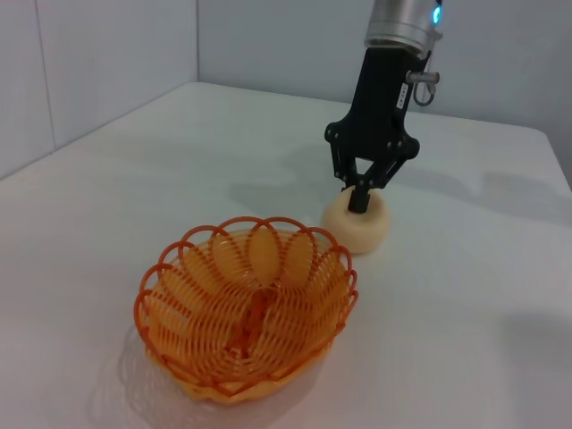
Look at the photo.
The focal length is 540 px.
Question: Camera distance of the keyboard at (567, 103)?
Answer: keyboard not visible

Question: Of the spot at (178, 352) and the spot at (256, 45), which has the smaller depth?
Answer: the spot at (178, 352)

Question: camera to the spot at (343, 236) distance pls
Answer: 44 centimeters

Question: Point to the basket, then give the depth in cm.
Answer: (246, 308), 36 centimeters

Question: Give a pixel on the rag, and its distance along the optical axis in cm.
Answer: not in frame

